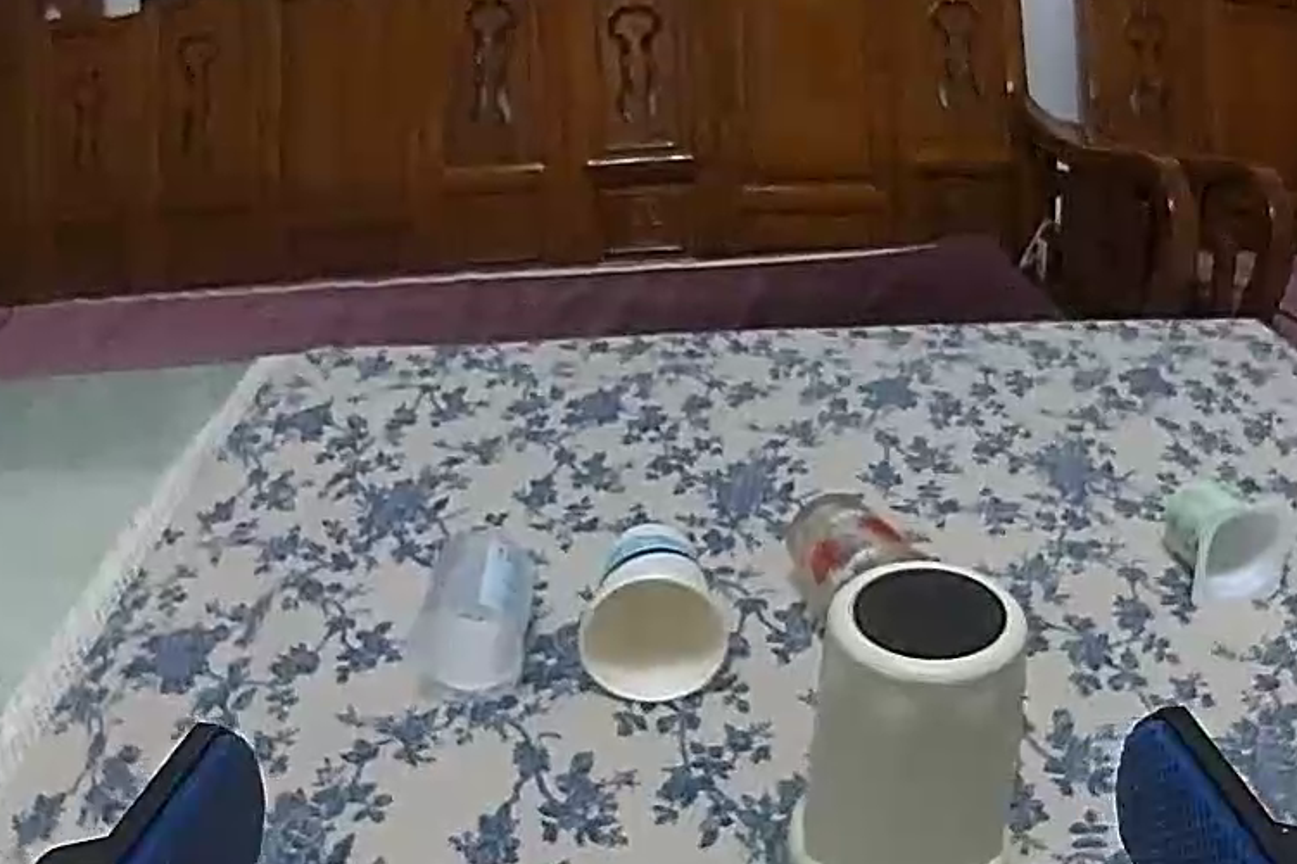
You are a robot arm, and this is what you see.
Query: If something moved straight from the lens to each object at the same pace, which trip, to the white paper cup located at [655, 614] or the grey-beige cup located at [909, 761], would be slower?
Result: the white paper cup
Query: If the picture loses rows of pixels from its top, does the grey-beige cup located at [909, 761] outlast the white paper cup located at [655, 614]?
Result: yes
Query: After swapping the small green-white cup located at [1228, 541] with the grey-beige cup located at [909, 761], is the small green-white cup located at [1228, 541] on the left or right side of the grey-beige cup located at [909, 761], as seen by the camera?
Result: left
Query: If the white paper cup located at [655, 614] is nudged a bit to the left in the camera view, does the horizontal gap between it and the small green-white cup located at [1228, 541] shrink?
Result: no
Query: A puck slides from the grey-beige cup located at [909, 761] horizontally toward the right border of the image. Will it go over the image's central vertical line?
Result: no
